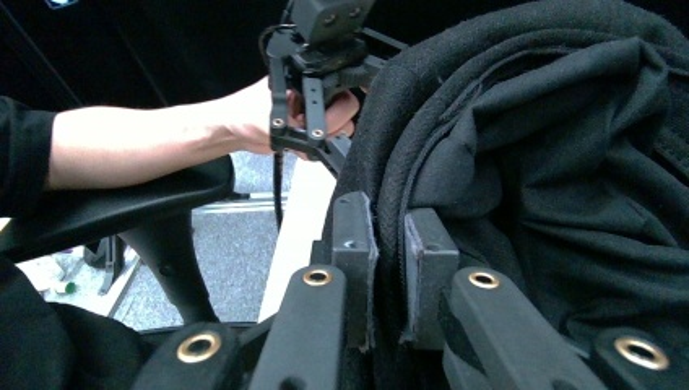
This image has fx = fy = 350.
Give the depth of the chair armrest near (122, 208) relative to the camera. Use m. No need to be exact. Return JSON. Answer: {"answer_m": 0.39}
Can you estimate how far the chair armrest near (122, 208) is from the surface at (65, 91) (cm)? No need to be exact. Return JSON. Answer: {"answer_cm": 91}
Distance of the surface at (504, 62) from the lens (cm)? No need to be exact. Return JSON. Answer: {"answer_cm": 9}
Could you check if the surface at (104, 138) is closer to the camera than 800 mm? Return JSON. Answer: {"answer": true}
